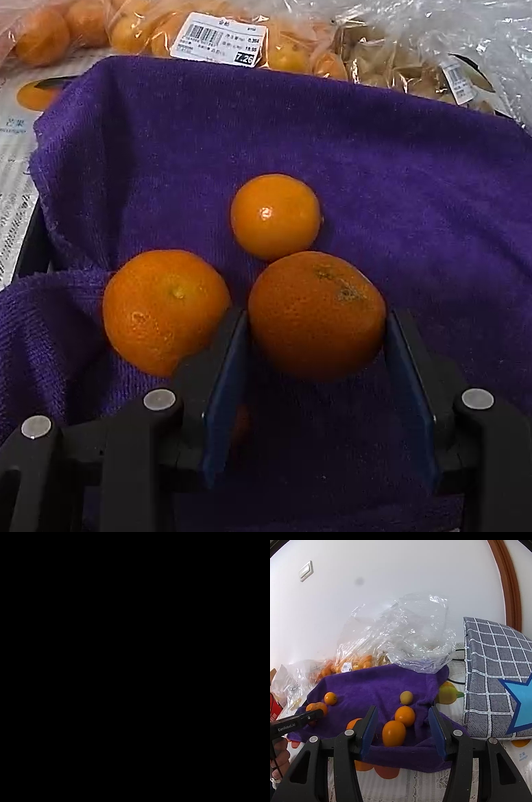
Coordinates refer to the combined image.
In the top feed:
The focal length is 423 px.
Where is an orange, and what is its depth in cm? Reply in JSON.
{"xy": [318, 315], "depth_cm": 10.3}
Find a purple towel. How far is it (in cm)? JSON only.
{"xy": [392, 175], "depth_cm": 23.3}
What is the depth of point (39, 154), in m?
0.129
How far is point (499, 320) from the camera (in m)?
0.180
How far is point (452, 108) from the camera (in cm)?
24.7
